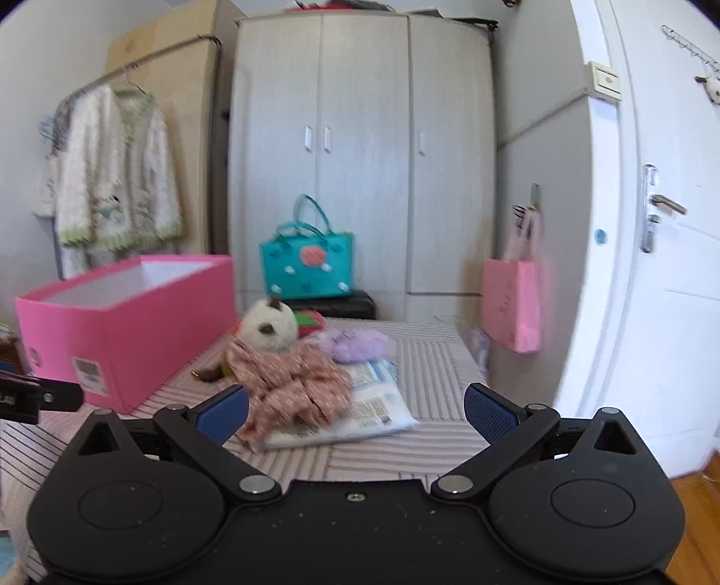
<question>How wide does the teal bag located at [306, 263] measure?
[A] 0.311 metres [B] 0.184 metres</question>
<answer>[A] 0.311 metres</answer>
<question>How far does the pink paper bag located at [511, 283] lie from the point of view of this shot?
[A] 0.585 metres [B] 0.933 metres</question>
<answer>[B] 0.933 metres</answer>
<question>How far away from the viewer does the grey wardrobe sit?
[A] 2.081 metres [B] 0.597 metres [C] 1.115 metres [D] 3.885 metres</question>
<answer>[C] 1.115 metres</answer>
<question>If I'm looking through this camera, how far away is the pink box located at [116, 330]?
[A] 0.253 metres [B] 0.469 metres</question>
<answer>[A] 0.253 metres</answer>
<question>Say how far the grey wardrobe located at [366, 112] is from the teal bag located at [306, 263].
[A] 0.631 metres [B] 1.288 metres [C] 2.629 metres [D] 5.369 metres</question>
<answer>[A] 0.631 metres</answer>
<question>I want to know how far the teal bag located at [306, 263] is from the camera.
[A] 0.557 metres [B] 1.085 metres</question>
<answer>[B] 1.085 metres</answer>
